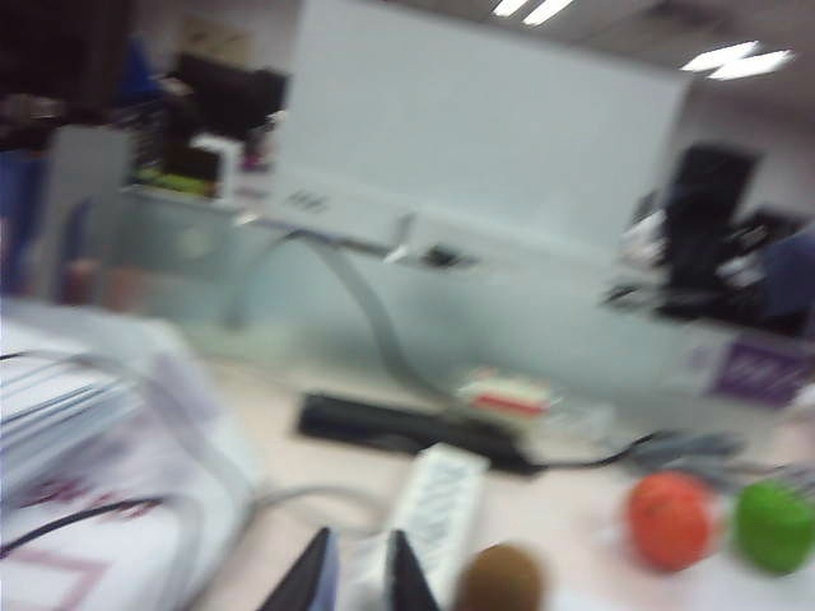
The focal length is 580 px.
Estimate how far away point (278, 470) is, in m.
0.507
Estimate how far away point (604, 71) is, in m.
0.772
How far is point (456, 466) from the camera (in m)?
0.516
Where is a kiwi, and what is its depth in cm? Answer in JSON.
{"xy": [501, 578], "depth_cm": 37.5}
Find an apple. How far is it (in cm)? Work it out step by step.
Location: (772, 527)
Endpoints: (773, 475), (773, 574)
Apparent span = 574 - 475 = 99 px
Real span: about 9.2 cm
Distance = focal length * real span / apparent span = 580 * 9.2 / 99 = 53.9 cm
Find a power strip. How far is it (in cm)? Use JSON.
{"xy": [439, 495], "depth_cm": 46.6}
